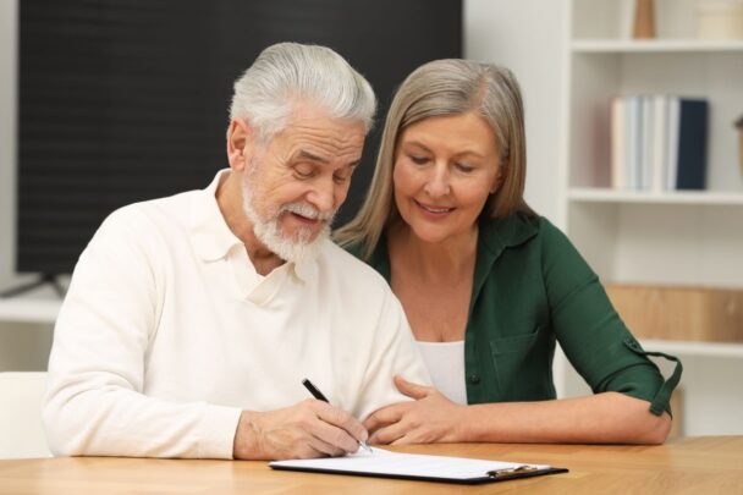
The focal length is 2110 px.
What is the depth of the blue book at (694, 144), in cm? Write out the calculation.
Opposite edges: (694, 98), (690, 189)
Real size ~ 19.7 cm
Apparent size = sqrt((694 - 690)**2 + (189 - 98)**2) = 91 px
Depth = focal length * real size / apparent size = 2110 * 19.7 / 91 = 456.8 cm
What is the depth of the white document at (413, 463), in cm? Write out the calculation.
Opposite edges: (271, 463), (555, 470)
Real size ~ 36.2 cm
Apparent size = sqrt((555 - 271)**2 + (470 - 463)**2) = 284 px
Depth = focal length * real size / apparent size = 2110 * 36.2 / 284 = 269.0 cm
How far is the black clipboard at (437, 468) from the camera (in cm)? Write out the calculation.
Opposite edges: (271, 464), (566, 472)
Real size ~ 37.1 cm
Apparent size = sqrt((566 - 271)**2 + (472 - 464)**2) = 295 px
Depth = focal length * real size / apparent size = 2110 * 37.1 / 295 = 265.4 cm
